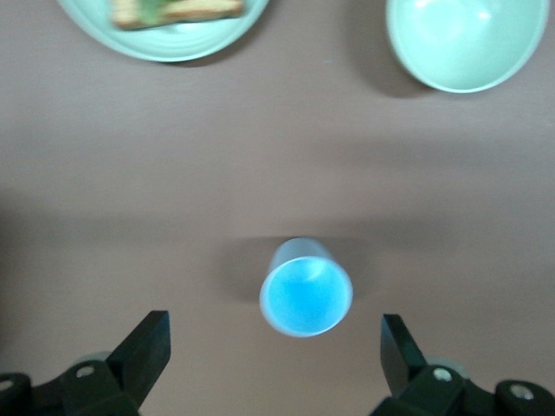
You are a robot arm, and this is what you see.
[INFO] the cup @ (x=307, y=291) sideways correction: Right 19 mm.
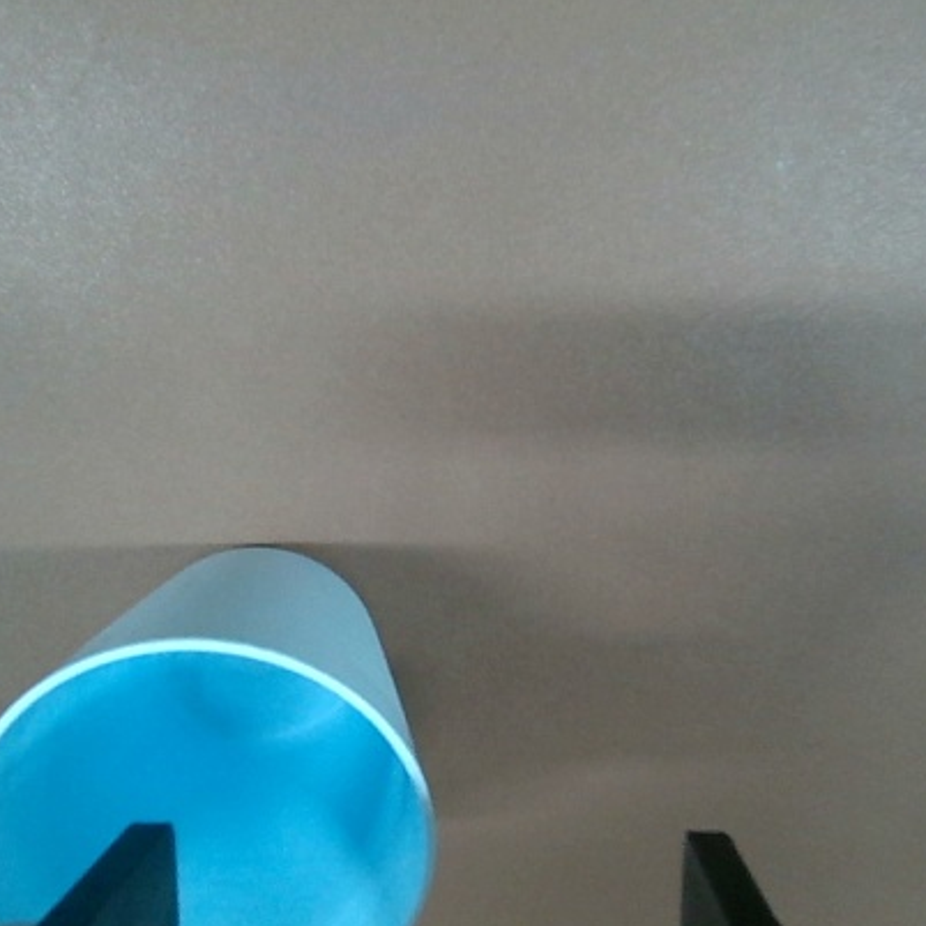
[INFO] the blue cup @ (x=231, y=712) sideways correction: Left 56 mm.
